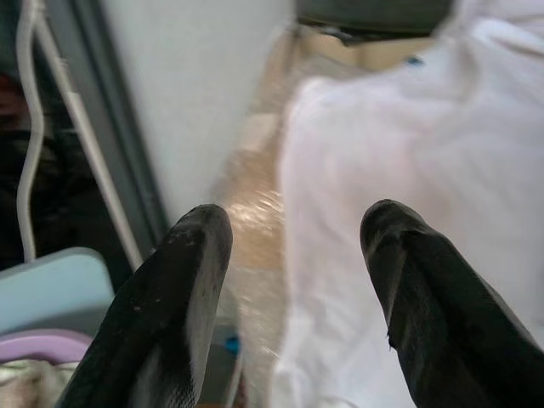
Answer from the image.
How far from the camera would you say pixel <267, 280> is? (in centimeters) 19.6
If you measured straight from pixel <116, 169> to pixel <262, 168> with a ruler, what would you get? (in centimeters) 62.4
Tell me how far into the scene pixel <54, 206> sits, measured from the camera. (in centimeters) 87.6
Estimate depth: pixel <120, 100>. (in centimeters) 66.9
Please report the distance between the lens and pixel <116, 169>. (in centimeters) 72.3
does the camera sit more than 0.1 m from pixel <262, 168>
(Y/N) Y
